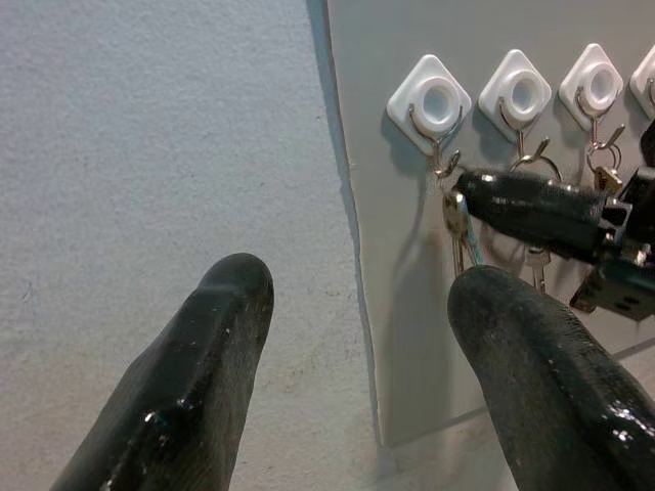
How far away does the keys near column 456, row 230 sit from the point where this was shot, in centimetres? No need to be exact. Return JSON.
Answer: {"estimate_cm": 23}
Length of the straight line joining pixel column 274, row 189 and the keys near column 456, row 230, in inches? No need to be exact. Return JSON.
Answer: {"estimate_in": 4}
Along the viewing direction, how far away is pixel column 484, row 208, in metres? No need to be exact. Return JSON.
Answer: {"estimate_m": 0.19}
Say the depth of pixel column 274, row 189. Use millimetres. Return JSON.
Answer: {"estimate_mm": 214}
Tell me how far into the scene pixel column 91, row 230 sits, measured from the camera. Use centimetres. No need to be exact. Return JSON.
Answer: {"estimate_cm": 19}
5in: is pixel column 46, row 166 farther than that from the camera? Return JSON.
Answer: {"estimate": true}
